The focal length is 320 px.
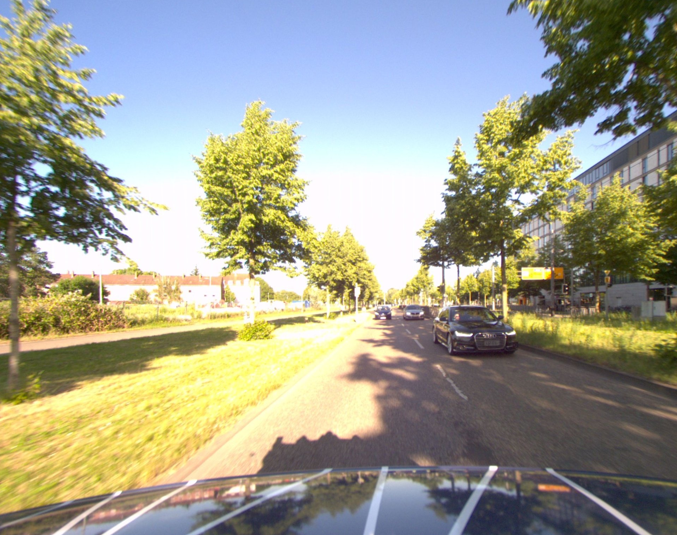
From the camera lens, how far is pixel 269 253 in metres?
16.3

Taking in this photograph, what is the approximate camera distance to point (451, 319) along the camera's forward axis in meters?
11.2

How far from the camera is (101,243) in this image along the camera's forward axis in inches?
305

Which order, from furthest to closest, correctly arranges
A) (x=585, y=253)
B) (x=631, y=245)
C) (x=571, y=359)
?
1. (x=585, y=253)
2. (x=631, y=245)
3. (x=571, y=359)

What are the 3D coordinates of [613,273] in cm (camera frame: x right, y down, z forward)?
(1967, 30, 2031)

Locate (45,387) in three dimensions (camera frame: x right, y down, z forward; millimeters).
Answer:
(-6203, 2635, 7690)

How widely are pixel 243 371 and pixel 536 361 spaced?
775cm

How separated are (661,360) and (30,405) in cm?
1122

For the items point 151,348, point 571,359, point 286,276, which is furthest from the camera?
point 286,276

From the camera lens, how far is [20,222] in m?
6.71

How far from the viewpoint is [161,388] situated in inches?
284

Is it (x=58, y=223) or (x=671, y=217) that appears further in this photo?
(x=671, y=217)

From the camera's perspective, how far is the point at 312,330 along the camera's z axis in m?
21.3

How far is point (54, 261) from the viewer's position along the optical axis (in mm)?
82951

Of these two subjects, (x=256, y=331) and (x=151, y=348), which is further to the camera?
(x=256, y=331)

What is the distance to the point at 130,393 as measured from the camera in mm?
6937

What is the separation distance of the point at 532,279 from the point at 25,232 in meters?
64.4

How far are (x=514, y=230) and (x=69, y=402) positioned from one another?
19.1 metres

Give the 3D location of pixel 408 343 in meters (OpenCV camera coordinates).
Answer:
(2.95, 3.15, 12.71)

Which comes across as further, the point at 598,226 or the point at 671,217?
the point at 598,226

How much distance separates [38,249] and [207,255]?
10514 mm

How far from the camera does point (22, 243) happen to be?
729 centimetres

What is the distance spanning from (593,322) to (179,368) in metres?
22.5
